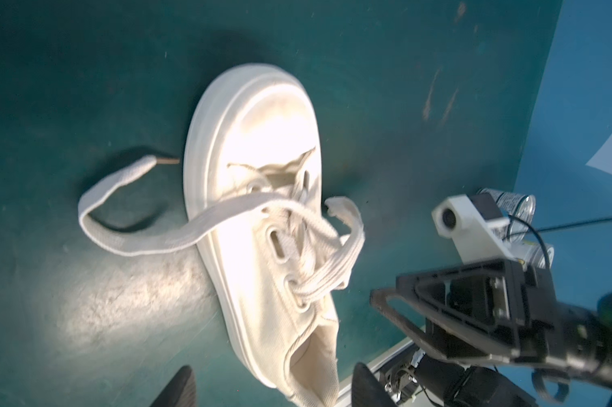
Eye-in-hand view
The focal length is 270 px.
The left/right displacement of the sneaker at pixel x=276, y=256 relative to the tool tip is 4 mm right.
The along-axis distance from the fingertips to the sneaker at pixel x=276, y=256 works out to 86 mm.
